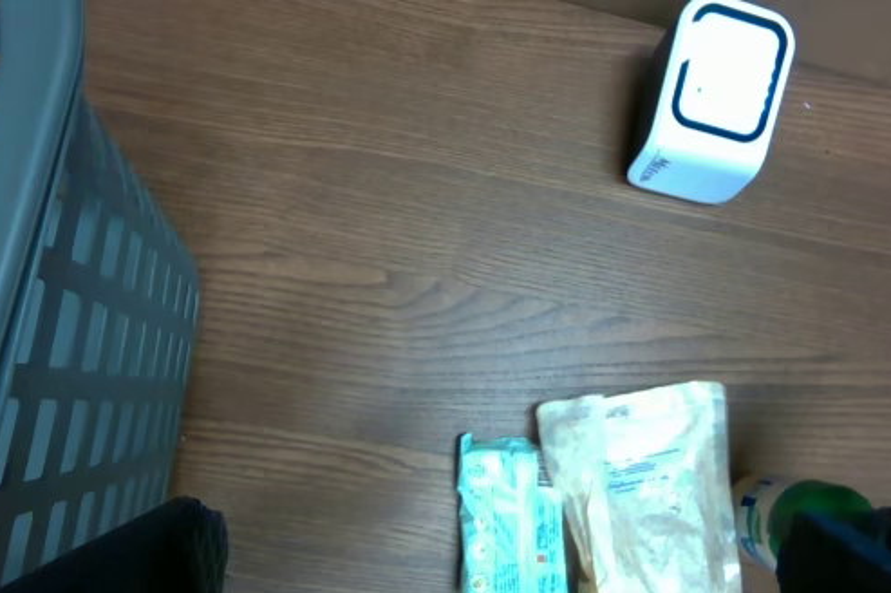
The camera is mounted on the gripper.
<question>State the up/down offset of the teal packet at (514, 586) from the gripper's pointing line in the tool frame. A rough figure will do. Tell me briefly.</question>
<answer>Looks like 25 cm down.</answer>
<question>What's the sideways correction so the jaws line up with the beige pouch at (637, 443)? A rough figure will do. Tell me briefly.</question>
<answer>For the beige pouch: 10 cm right.</answer>
<question>What lateral and vertical jog brings the TCP onto the line toward the grey basket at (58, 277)? A rough figure will do. Answer in a sentence.</question>
<answer>Jog 14 cm left and 1 cm up.</answer>
<question>Does the TCP fall short of the white barcode scanner after 93 cm along its heading? Reply YES or NO.</question>
<answer>NO</answer>
<question>Along the tool's pointing axis, how far past the tip is the beige pouch? A rough figure will do. Tell me briefly.</question>
<answer>Roughly 27 cm.</answer>
